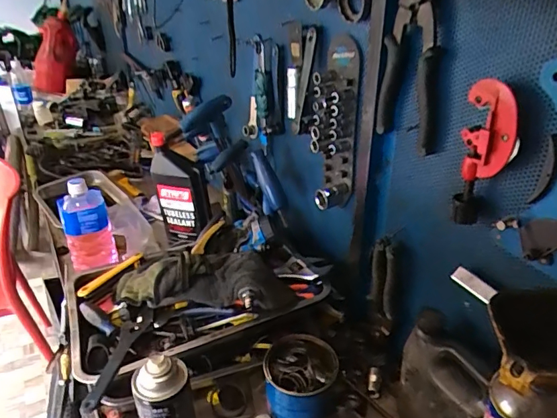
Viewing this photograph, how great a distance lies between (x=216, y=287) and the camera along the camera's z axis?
2.315ft

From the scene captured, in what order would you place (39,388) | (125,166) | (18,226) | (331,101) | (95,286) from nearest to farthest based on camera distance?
(331,101) < (95,286) < (125,166) < (39,388) < (18,226)

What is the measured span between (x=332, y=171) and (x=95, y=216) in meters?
0.436

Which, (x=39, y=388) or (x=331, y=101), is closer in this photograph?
(x=331, y=101)

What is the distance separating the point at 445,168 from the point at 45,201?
1027 millimetres

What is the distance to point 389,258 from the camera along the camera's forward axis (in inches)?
25.18

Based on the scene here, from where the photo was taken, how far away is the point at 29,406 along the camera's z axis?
5.597 feet

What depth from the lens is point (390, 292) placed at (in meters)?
0.663

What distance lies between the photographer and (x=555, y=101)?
1.335ft

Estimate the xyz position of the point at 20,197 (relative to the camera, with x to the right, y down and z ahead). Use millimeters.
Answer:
(-1342, -58, 2450)

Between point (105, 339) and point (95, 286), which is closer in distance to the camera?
point (105, 339)

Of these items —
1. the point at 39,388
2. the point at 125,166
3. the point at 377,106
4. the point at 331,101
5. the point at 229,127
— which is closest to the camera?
the point at 377,106

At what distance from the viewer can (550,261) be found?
1.441 feet

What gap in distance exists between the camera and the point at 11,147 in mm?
2560

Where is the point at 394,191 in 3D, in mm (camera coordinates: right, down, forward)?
(157, -24, 641)

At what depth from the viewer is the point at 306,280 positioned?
0.747 metres

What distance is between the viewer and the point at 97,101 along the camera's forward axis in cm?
175.4

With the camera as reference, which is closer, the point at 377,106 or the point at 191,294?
the point at 377,106

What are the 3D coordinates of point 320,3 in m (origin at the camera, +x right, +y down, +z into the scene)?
(0.057, -0.280, 0.642)

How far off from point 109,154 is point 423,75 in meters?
1.197

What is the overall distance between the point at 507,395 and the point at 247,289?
36.1 centimetres

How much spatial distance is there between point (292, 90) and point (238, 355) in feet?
1.388

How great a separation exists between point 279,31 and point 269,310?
45.7 centimetres
